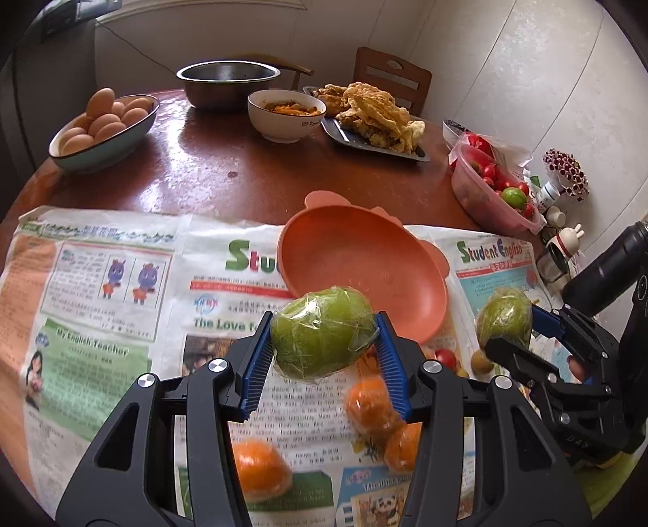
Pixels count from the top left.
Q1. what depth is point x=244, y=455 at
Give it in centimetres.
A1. Depth: 9.8 cm.

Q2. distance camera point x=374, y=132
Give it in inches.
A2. Approximately 15.4 in.

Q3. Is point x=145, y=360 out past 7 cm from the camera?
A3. Yes

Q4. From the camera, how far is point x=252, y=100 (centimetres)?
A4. Around 29.7 cm.

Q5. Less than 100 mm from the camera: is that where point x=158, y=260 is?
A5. No

